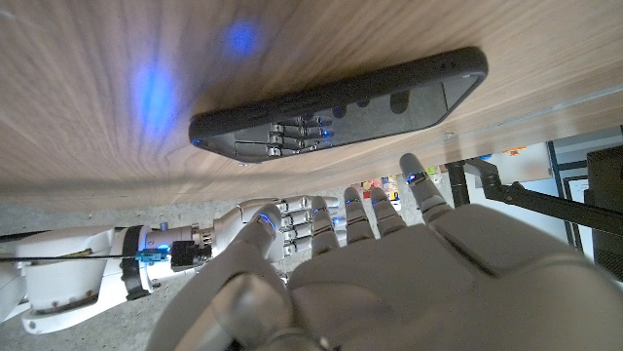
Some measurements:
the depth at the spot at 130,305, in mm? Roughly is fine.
It's about 624 mm away.
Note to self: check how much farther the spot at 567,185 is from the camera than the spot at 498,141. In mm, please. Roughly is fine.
Depth difference is 1030 mm.
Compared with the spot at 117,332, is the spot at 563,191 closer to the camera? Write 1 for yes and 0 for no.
0
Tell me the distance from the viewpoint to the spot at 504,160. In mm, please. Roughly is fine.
It's roughly 1457 mm from the lens.
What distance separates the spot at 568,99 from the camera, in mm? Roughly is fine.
Somewhere near 186 mm.
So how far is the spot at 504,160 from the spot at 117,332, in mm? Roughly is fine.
That's roughly 2101 mm.
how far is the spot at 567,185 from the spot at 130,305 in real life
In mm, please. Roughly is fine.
~2276 mm
